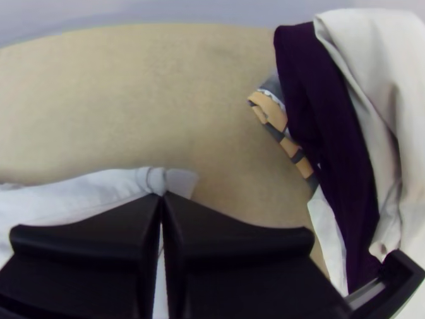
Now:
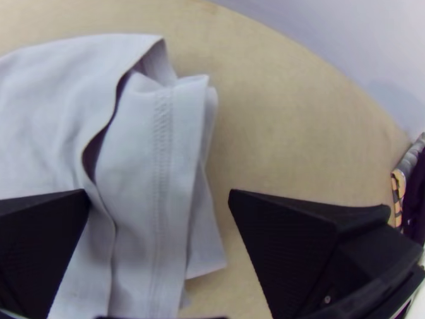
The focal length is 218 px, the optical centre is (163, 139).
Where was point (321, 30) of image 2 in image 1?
out of view
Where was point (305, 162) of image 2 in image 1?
[47, 147]
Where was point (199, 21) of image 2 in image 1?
out of view
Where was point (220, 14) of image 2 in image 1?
[0, 57]
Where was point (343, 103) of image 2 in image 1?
[108, 58]
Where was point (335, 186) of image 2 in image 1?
[91, 159]
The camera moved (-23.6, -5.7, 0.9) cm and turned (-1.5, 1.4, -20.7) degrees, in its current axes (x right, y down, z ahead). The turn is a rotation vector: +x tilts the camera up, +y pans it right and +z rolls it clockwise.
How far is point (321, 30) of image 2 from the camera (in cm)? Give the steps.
Same point in image 1: out of view, so can't triangulate
Depth by eye ≈ 23.1 cm
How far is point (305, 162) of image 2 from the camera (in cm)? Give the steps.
Same point in image 1: (47, 147)
Lens distortion: too large to triangulate
Depth by eye ≈ 16.7 cm
